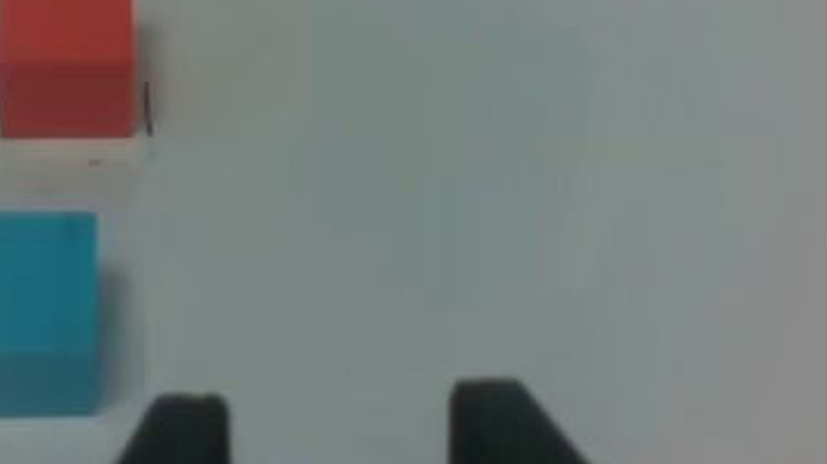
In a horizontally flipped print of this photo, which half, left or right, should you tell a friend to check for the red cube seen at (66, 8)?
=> right
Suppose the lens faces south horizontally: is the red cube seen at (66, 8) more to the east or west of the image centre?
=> east
